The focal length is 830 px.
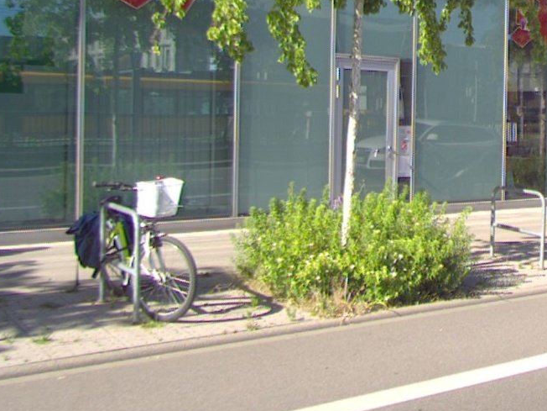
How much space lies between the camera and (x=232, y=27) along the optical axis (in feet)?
22.7

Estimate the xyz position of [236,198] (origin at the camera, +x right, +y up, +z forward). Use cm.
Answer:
(-46, 10, 1173)

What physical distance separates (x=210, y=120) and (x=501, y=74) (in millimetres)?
5271

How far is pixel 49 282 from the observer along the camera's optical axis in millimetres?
8363

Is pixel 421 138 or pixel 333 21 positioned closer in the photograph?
pixel 333 21

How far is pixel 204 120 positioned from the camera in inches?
458

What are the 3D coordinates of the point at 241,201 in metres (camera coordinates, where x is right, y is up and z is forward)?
(-0.40, 0.06, 11.81)

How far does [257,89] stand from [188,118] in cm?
99

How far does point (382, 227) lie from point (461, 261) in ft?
2.90

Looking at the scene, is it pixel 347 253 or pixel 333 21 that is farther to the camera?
pixel 333 21

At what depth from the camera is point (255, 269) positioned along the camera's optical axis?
8547mm

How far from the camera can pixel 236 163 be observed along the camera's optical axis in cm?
1168

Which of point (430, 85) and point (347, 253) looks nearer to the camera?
point (347, 253)

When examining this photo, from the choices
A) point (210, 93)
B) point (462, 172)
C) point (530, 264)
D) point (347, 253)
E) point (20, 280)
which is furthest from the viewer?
point (462, 172)

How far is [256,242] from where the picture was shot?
27.7 feet

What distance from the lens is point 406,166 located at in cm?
1302

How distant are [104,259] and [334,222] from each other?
6.54 feet

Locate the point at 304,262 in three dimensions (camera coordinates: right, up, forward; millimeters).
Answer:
(298, -482, 7580)

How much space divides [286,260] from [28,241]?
164 inches

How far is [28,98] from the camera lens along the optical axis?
10497mm

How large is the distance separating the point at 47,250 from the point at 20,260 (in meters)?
0.51

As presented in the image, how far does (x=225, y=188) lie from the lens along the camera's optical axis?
38.7 ft

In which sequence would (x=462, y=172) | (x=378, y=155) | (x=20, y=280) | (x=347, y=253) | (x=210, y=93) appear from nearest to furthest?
(x=347, y=253) → (x=20, y=280) → (x=210, y=93) → (x=378, y=155) → (x=462, y=172)
